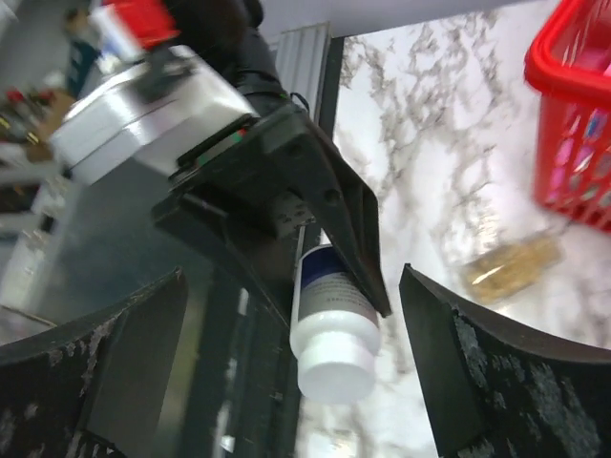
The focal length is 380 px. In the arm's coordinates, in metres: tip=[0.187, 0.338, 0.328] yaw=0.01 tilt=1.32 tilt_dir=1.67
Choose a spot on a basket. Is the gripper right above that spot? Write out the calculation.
Basket: pixel (584, 121)
Where the gripper would land: (330, 308)
Error right in the image ≈ 0.170 m
Error up in the image ≈ 0.135 m
Image right, in the arm's axes = (cos(yaw), sin(yaw)) = (cos(0.01), sin(0.01)) = (1.000, 0.010)
Image up, in the arm's axes = (-sin(yaw), cos(yaw)) = (-0.010, 1.000)
Move = error right × image right + error up × image up = 0.170 × (1.000, 0.010) + 0.135 × (-0.010, 1.000) = (0.169, 0.137) m
New position = tip + move = (0.187, 0.338) + (0.169, 0.137) = (0.356, 0.475) m
Length of the move = √(0.169² + 0.137²) = 0.218 m
Lined up (within 0.02 m)? 0.218 ≥ 0.02, so no
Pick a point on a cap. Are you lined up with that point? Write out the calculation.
Cap: pixel (336, 364)
Where the gripper would land: (330, 308)
Error right in the image ≈ 0.004 m
Error up in the image ≈ -0.028 m
Image right, in the arm's axes = (cos(yaw), sin(yaw)) = (cos(0.01), sin(0.01)) = (1.000, 0.010)
Image up, in the arm's axes = (-sin(yaw), cos(yaw)) = (-0.010, 1.000)
Move = error right × image right + error up × image up = 0.004 × (1.000, 0.010) + (-0.028) × (-0.010, 1.000) = (0.004, -0.028) m
New position = tip + move = (0.187, 0.338) + (0.004, -0.028) = (0.191, 0.310) m
Length of the move = √(0.004² + (-0.028)²) = 0.028 m
Lined up (within 0.02 m)? 0.028 ≥ 0.02, so no
